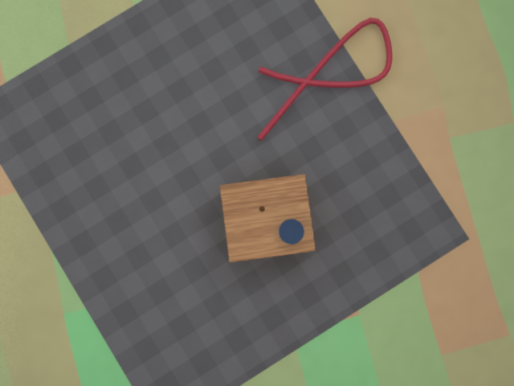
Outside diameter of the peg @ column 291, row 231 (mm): 19 mm
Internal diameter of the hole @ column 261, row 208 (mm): 4 mm
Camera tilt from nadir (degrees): 4 degrees
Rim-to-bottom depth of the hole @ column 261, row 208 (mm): 4 mm
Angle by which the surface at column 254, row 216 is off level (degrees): 0 degrees
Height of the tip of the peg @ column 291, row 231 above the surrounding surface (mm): 6 mm
